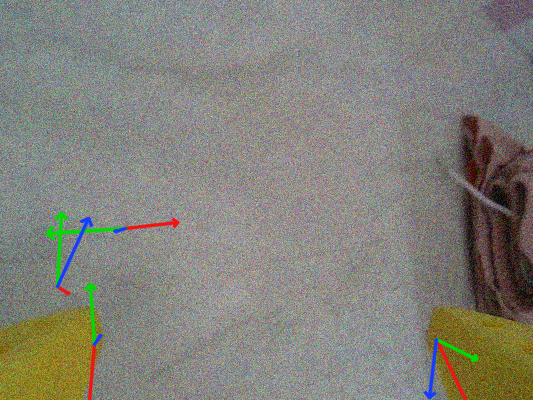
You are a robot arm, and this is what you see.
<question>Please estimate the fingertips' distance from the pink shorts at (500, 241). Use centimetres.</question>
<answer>40.7 centimeters</answer>
